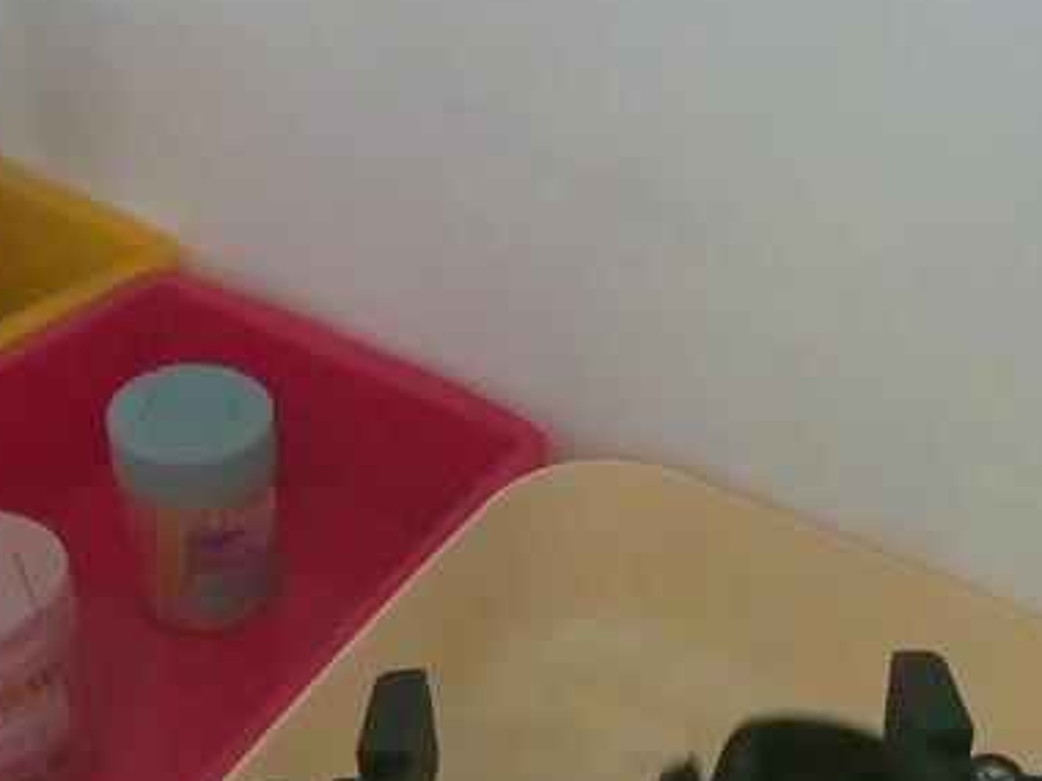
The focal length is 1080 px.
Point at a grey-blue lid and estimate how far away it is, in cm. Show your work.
Position in the image: (188, 424)
Opposite edges: (108, 435), (273, 435)
Span in the image = 273 - 108 = 165 px
Actual span ≈ 4.7 cm
Distance from the camera = focal length · actual span / span in the image = 1080 · 4.7 / 165 = 30.8 cm
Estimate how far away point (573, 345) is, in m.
0.37
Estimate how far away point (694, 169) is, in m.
0.32
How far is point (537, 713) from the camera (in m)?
0.36
